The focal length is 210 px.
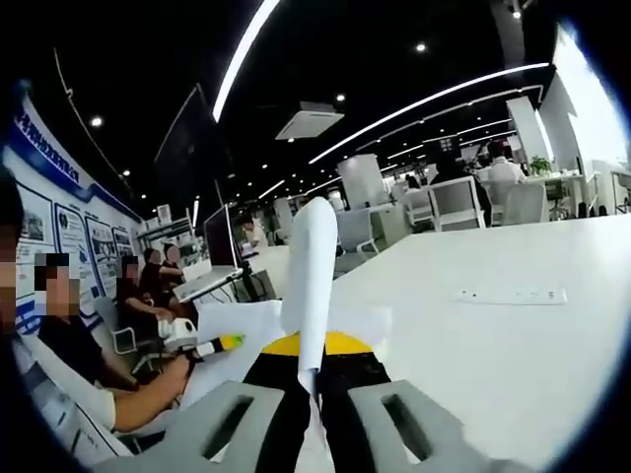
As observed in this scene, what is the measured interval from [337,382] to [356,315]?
424 millimetres

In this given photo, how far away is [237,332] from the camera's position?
0.361 meters

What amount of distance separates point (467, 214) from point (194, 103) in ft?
6.588

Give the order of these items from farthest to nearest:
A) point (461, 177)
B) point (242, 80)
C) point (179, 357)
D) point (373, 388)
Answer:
point (242, 80), point (461, 177), point (179, 357), point (373, 388)

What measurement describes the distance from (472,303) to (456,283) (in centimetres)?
10.9

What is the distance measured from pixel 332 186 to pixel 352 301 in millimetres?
5510

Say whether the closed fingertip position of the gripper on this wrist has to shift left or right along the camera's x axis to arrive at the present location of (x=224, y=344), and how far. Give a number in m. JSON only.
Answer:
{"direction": "left", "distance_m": 0.180}

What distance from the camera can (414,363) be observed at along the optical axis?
25.8 cm

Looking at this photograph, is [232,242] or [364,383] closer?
[364,383]

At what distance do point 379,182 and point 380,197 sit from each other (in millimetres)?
560

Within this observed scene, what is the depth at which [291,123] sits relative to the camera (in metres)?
2.886

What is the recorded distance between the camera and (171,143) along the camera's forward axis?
698 mm

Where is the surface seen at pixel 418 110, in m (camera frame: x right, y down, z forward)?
(2.532, -3.176, 3.949)

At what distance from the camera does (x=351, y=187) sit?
22.563ft

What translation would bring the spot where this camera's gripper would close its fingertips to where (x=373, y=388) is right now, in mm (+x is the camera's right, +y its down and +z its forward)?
(12, 7, -60)

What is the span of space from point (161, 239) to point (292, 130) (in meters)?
3.851

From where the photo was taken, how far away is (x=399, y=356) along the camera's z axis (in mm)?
286

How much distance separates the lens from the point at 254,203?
5.530m

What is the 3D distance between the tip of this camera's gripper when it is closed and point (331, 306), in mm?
454

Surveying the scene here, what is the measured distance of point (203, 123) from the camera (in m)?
0.567

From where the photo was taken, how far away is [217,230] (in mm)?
785

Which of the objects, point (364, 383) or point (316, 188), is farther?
point (316, 188)

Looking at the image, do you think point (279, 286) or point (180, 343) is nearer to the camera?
point (180, 343)

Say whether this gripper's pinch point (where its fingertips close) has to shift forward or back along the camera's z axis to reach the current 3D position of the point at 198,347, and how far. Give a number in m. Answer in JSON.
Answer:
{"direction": "forward", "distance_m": 0.168}

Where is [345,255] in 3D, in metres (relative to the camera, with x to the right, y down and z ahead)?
(0.362, 0.201, 2.520)

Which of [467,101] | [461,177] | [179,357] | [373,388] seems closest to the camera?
[373,388]

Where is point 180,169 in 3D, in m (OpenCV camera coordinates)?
(-0.604, -0.311, 0.750)
